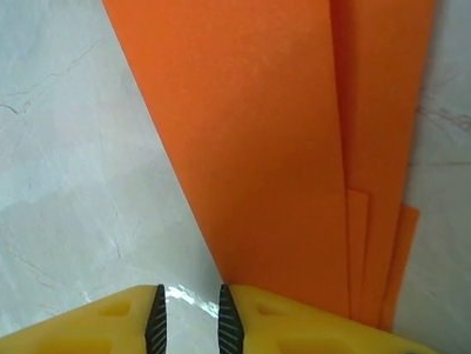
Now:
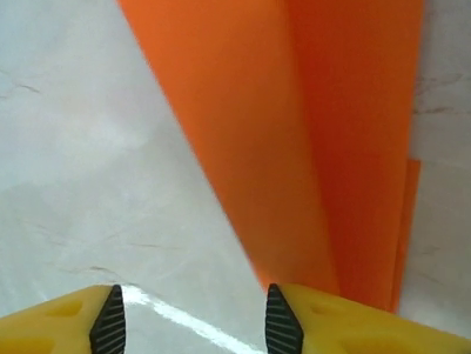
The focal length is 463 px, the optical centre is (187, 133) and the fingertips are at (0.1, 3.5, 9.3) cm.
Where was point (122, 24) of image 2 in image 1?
[95, 32]
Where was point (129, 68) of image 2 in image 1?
[105, 87]
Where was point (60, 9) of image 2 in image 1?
[32, 15]
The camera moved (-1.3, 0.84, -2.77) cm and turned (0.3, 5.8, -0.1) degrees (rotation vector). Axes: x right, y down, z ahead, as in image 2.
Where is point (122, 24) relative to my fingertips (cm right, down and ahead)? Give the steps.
In image 1: (95, 32)
Lens distortion: small
Without the rotation = (95, 32) rotated by (-0.3, -5.8, 0.1) degrees = (45, 32)
Shift in x = 45 - 122 = -77 px
Pixels from centre = 45 - 187 = -142 px
Depth = (focal length * move right - pixels from centre * move ahead) / shift = (463 * (-1.3) - (-142) * (-2.77)) / (-77) = (-601.9 - 393.34) / (-77) = -995.24 / (-77) = 12.9 cm
Right of the camera = (x - centre x) * depth / focal length = (122 - 187) * 12.9 / 463 = -1.8 cm
Down from the camera = (y - centre y) * depth / focal length = (24 - 133) * 12.9 / 463 = -3.0 cm
From the fingertips = (right, down, depth) - fingertips = (-1.8, -3.0, 12.9) - (0.1, 3.5, 9.3) = (-1.9, -6.5, 3.6) cm
If I closed now, would that point be between the fingertips? no
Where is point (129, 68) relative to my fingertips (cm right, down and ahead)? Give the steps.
In image 1: (105, 87)
Lens distortion: small
Without the rotation = (105, 87) rotated by (-0.3, -5.8, 0.1) degrees = (56, 88)
Shift in x = 56 - 129 = -73 px
Pixels from centre = 56 - 187 = -131 px
Depth = (focal length * move right - pixels from centre * move ahead) / shift = (463 * (-1.3) - (-131) * (-2.77)) / (-73) = (-601.9 - 362.87) / (-73) = -964.77 / (-73) = 13.2 cm
Right of the camera = (x - centre x) * depth / focal length = (129 - 187) * 13.2 / 463 = -1.7 cm
Down from the camera = (y - centre y) * depth / focal length = (68 - 133) * 13.2 / 463 = -1.9 cm
From the fingertips = (right, down, depth) - fingertips = (-1.7, -1.9, 13.2) - (0.1, 3.5, 9.3) = (-1.8, -5.4, 3.9) cm
If I closed now, would that point be between the fingertips? no
